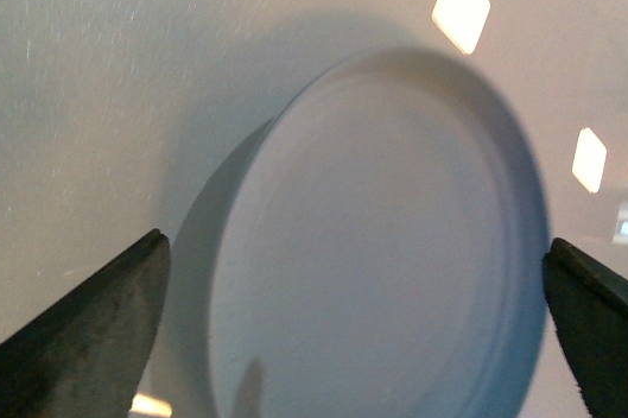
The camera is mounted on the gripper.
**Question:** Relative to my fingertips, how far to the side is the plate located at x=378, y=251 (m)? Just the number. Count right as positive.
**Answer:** 0.021

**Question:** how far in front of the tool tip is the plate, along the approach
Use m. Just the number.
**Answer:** 0.081

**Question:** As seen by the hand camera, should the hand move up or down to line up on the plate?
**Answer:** down

